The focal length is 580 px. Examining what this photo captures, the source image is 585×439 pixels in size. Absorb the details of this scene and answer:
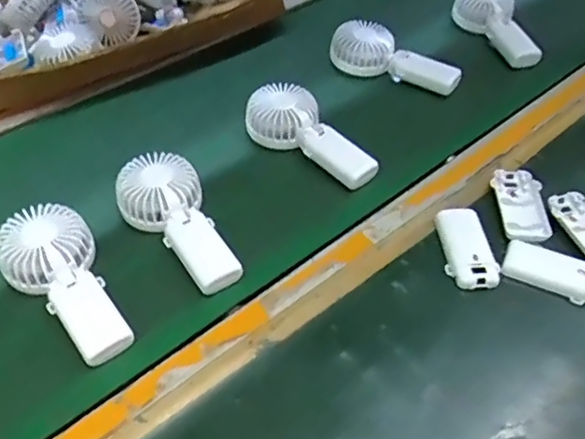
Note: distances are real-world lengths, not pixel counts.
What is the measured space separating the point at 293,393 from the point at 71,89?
0.53m

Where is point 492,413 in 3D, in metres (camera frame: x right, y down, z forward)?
(0.163, 0.158, 0.474)

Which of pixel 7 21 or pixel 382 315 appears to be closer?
pixel 382 315

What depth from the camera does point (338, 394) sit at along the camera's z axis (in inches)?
19.28

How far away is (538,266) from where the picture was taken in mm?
565

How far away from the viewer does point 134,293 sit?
0.60 metres

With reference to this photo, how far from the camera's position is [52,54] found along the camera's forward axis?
0.78 meters

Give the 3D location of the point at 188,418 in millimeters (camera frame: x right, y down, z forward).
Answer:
(-83, 159, 461)

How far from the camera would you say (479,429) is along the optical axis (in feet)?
1.53

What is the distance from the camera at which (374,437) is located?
18.28 inches

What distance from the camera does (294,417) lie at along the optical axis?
473 mm

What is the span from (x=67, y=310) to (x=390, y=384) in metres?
0.29

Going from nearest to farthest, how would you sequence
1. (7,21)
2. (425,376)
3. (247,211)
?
1. (425,376)
2. (247,211)
3. (7,21)

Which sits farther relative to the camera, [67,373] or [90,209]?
[90,209]

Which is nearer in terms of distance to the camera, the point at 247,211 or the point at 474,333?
the point at 474,333

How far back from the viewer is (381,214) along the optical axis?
2.042 ft

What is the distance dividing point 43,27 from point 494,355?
821 mm

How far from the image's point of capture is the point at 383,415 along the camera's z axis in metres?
0.48

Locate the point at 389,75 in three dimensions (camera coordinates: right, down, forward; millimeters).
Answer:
(141, -210, 848)

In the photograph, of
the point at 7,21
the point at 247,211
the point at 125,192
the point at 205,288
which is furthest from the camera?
the point at 7,21

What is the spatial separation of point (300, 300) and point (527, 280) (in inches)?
8.80

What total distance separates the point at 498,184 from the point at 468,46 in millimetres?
443

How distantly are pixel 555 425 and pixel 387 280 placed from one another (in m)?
0.19
